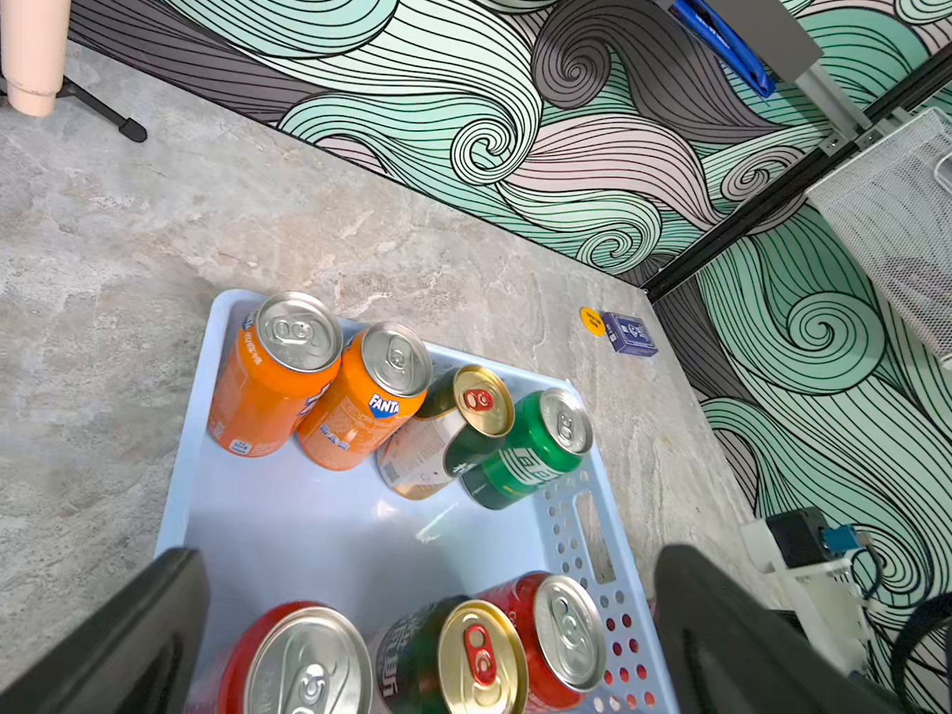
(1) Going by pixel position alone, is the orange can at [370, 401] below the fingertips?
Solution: No.
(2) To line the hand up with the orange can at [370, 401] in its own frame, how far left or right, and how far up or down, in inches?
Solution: Aligning the claw with the orange can at [370, 401] in the gripper's own frame takes 1.5 in to the left and 3.9 in down.
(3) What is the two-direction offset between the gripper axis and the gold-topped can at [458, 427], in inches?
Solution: You'd move 0.8 in to the right and 5.0 in down.
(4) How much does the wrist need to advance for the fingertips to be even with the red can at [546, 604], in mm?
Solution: 107 mm in the pointing direction.
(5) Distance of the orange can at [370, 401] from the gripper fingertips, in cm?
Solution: 20.6 cm, roughly.
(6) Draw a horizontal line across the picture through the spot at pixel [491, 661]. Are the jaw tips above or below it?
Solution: In the picture, the jaw tips are above the spot at pixel [491, 661].
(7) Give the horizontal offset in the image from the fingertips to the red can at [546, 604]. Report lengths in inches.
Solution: 2.7 in to the right, more or less.
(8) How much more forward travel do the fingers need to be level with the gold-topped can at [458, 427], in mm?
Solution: The gold-topped can at [458, 427] is 188 mm ahead.
